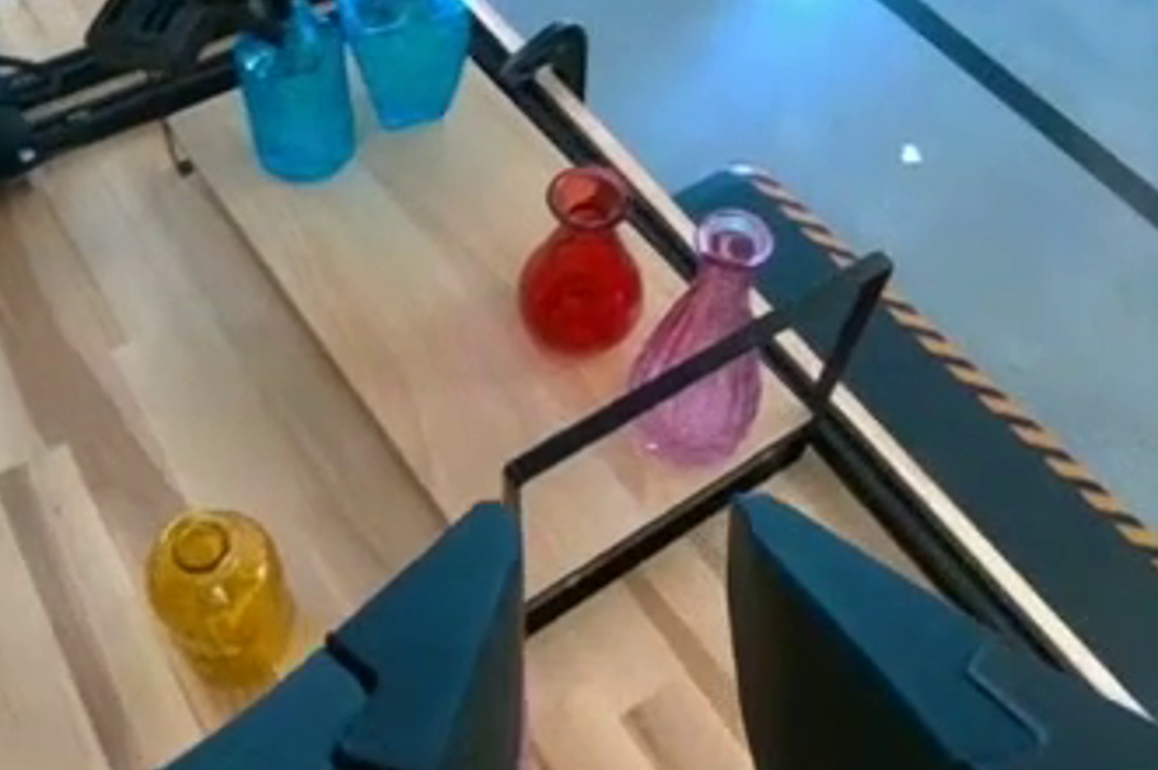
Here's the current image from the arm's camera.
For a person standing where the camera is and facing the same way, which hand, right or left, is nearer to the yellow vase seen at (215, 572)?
left
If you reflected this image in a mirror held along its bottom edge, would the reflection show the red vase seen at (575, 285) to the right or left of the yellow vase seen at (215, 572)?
right
